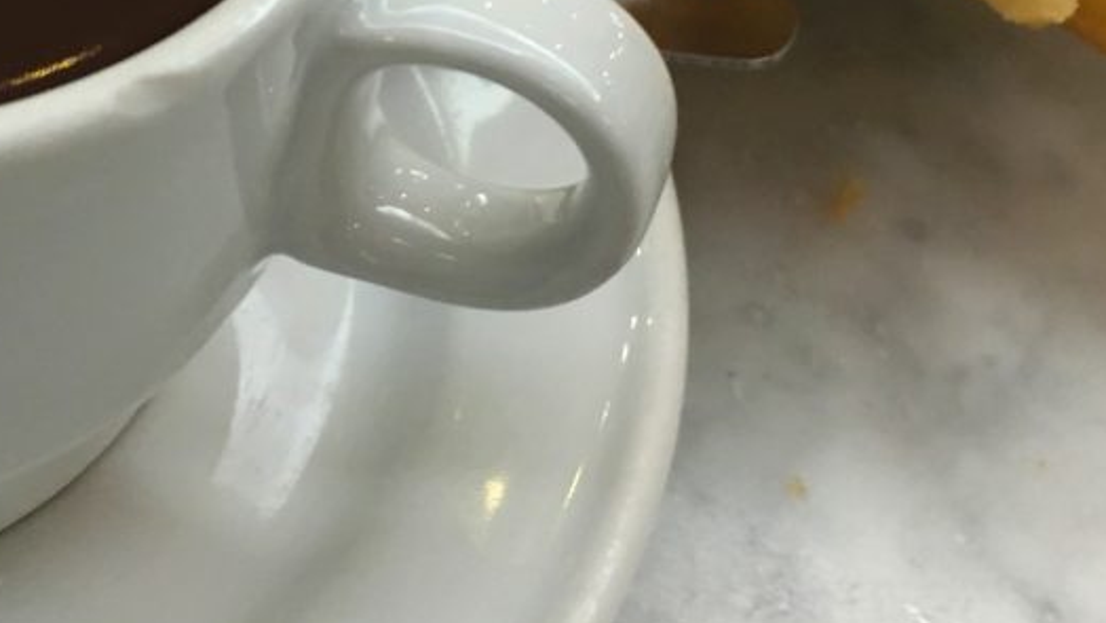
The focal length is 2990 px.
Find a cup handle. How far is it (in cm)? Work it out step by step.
Location: (444, 203)
Edge pixels: (328, 7), (630, 254)
Span in pixels = √((630 − 328)² + (254 − 7)²) = 390 px
True span ≈ 2.8 cm
Depth = focal length × true span ÷ span in pixels = 2990 × 2.8 ÷ 390 = 21.5 cm
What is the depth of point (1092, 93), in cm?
29.9
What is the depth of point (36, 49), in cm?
20.2
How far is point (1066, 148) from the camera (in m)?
0.293
